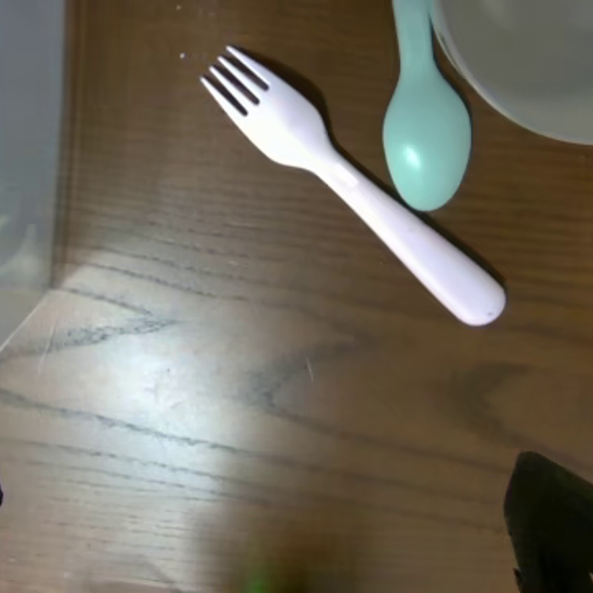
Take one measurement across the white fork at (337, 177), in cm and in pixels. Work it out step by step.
True size ≈ 15.4 cm
Edge pixels: (223, 67), (489, 322)
Size in pixels = √((489 − 223)² + (322 − 67)²) = 368 px
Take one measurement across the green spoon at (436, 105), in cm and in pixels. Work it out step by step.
True size ≈ 2.8 cm
Edge pixels: (389, 105), (463, 105)
Size in pixels = 463 − 389 = 74 px
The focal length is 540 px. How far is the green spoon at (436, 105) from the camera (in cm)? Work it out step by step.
Distance = focal length × true size / size in pixels = 540 × 2.8 / 74 = 20.4 cm
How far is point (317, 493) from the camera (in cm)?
27.5
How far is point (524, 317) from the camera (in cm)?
23.7
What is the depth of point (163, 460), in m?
0.273
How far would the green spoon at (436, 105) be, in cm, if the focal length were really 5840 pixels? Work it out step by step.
Distance = focal length × true size / size in pixels = 5840 × 2.8 / 74 = 221.0 cm
